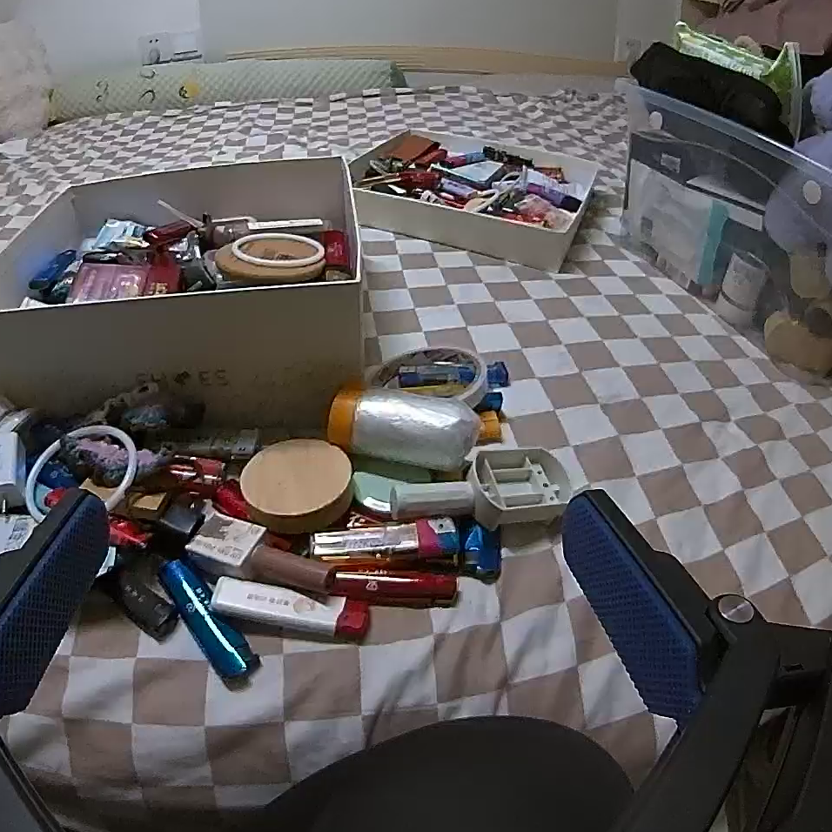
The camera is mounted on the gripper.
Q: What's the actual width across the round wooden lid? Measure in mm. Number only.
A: 65
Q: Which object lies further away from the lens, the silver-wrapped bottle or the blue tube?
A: silver-wrapped bottle
